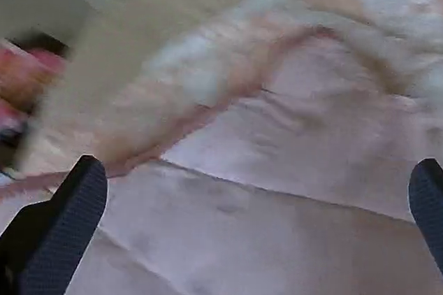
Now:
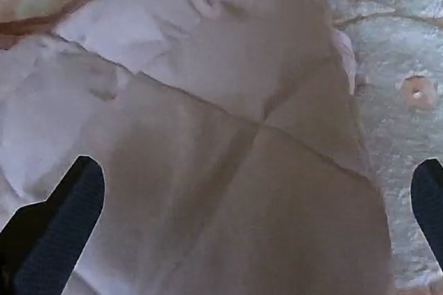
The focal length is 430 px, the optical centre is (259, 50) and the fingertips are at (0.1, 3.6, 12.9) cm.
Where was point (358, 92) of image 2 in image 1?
[433, 139]
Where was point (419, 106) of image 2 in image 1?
out of view
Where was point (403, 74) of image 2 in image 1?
out of view
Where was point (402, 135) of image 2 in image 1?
out of view
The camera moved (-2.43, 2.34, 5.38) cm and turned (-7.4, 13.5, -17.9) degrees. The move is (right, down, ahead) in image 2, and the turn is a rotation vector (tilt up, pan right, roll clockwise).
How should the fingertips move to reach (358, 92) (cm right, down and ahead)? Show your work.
Same point in image 1: (433, 139)
Lens distortion: too large to triangulate
Estimated depth ≈ 25.5 cm
Right of the camera ≈ 6.0 cm
Down from the camera ≈ 2.6 cm
Offset = (right, down, depth) − fingertips = (6.0, 2.6, 25.5) − (0.1, 3.6, 12.9) = (5.9, -1.0, 12.6) cm
Between the fingers? no
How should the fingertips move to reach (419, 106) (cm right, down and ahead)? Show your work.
Same point in image 1: out of view, so can't triangulate
Estimated depth ≈ 23.3 cm
Right of the camera ≈ 9.2 cm
Down from the camera ≈ 3.2 cm
Offset = (right, down, depth) − fingertips = (9.2, 3.2, 23.3) − (0.1, 3.6, 12.9) = (9.1, -0.4, 10.4) cm
Between the fingers? no
